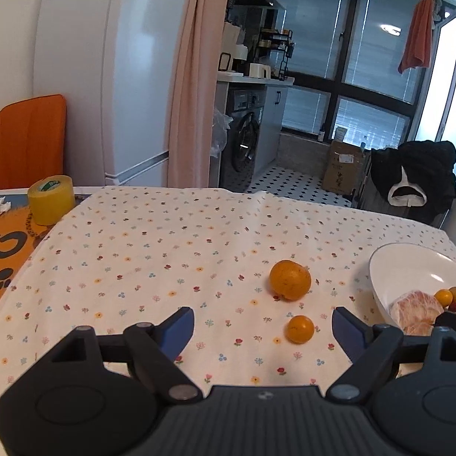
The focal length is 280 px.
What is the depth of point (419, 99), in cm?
206.9
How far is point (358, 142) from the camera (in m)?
2.575
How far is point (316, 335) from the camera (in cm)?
25.9
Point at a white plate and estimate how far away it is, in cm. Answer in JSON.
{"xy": [408, 265], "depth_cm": 34.4}
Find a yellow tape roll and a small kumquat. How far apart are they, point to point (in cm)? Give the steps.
Yellow tape roll: pixel (51, 199), depth ≈ 31.3 cm
Small kumquat: pixel (299, 329), depth ≈ 24.0 cm
Gap across the image ≈ 37.3 cm
Depth gap = 31.3 − 24.0 = 7.3 cm
Distance = √(gap across the image² + depth gap²) = √(37.3² + 7.3²) = 38.0 cm
